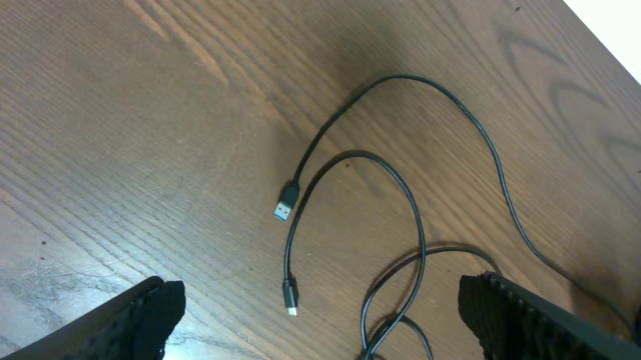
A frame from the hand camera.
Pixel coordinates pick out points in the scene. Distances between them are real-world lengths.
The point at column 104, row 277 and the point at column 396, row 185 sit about 26.9 centimeters from each other.
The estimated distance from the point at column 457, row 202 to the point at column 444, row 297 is 10.2 centimeters.
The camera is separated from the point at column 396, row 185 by 33.1 centimeters.
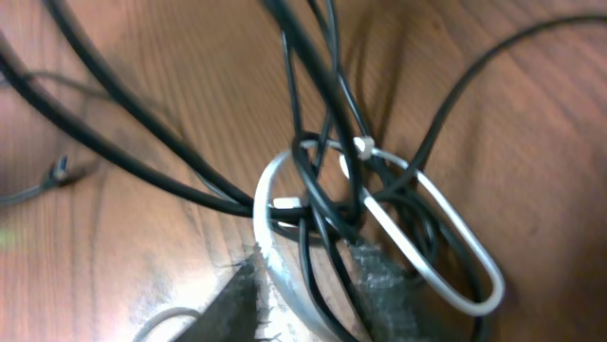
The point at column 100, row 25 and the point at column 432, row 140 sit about 31.0 centimeters from each other.
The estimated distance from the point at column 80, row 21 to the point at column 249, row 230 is 28.9 centimeters.
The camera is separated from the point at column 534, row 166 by 14.5 centimeters.
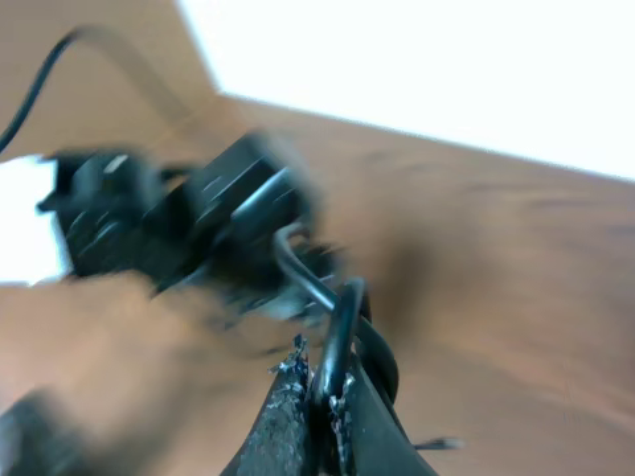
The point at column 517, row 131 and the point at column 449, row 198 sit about 14.8 centimeters from each other.
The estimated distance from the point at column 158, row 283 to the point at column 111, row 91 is 83.0 centimeters.
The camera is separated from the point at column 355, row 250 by 65.7 centimeters.
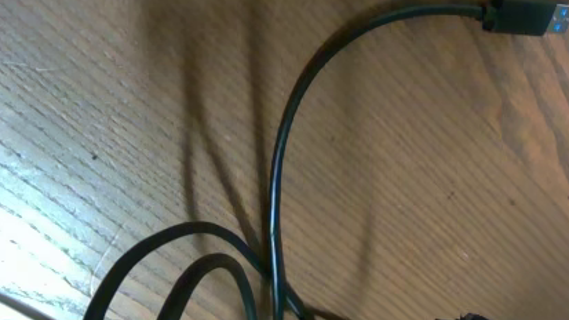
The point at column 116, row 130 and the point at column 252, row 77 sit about 5.7 centimeters from each other.
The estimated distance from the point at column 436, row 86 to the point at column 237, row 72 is 9.0 centimeters.
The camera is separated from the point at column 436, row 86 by 20.7 centimeters.
